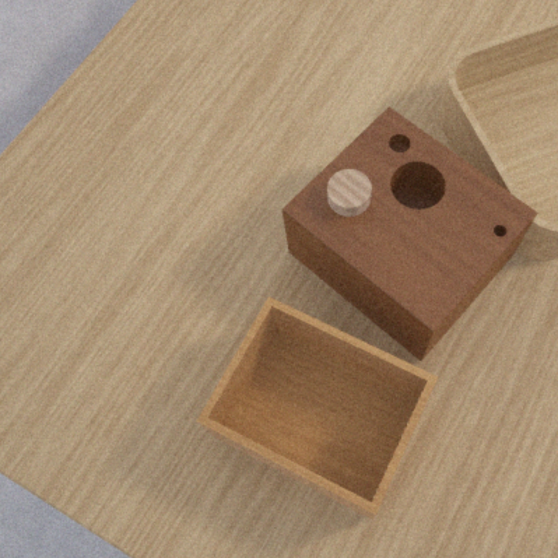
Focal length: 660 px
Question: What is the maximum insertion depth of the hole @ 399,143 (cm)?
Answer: Roughly 1.1 cm.

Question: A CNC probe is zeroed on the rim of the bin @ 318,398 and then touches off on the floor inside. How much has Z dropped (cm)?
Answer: Roughly 5.6 cm.

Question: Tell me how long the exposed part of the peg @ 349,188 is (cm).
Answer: Roughly 1.3 cm.

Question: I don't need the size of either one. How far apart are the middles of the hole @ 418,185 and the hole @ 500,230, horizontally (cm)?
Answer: Roughly 6.8 cm.

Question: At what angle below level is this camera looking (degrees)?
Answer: Roughly 67°.

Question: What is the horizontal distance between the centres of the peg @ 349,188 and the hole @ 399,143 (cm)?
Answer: Roughly 6.0 cm.

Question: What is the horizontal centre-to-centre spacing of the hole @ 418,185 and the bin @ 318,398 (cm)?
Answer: Roughly 17.1 cm.

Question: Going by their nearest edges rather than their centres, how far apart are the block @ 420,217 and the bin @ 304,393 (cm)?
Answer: Roughly 2.3 cm.

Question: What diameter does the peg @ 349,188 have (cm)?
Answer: Roughly 3.1 cm.

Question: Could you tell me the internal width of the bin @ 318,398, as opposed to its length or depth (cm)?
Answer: Roughly 8.7 cm.

